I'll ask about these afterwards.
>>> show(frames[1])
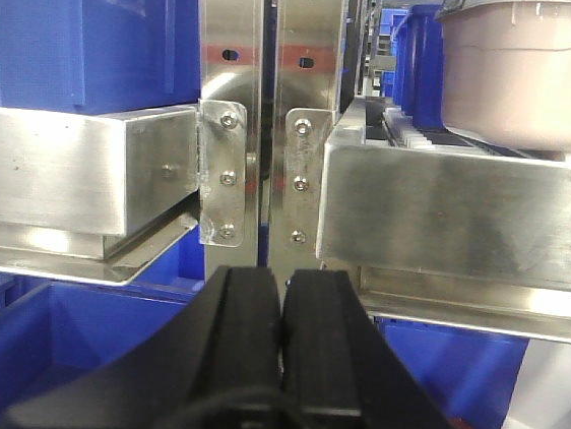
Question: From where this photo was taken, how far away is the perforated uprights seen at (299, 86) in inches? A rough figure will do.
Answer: 15 in

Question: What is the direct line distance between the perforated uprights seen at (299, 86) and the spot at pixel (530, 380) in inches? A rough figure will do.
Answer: 28 in

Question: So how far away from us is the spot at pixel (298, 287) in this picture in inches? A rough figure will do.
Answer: 4 in

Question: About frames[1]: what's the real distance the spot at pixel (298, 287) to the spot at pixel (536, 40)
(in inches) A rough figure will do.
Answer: 18 in

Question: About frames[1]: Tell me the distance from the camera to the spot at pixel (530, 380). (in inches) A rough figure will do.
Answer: 34 in

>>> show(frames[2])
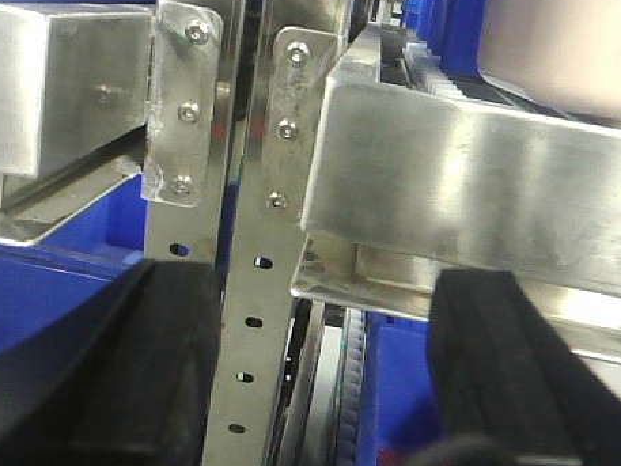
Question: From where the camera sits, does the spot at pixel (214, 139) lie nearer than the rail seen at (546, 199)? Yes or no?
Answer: no

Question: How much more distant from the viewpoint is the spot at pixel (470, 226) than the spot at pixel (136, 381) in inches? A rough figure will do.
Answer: 8 in

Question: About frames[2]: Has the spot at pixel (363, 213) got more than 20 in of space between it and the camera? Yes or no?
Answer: no

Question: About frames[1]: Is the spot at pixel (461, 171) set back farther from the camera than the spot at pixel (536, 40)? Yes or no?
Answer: no

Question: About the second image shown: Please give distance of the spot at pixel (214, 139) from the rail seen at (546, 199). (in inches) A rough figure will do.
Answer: 8 in

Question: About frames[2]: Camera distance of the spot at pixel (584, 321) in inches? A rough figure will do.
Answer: 13 in

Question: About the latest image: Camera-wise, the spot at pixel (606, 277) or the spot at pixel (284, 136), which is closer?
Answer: the spot at pixel (606, 277)

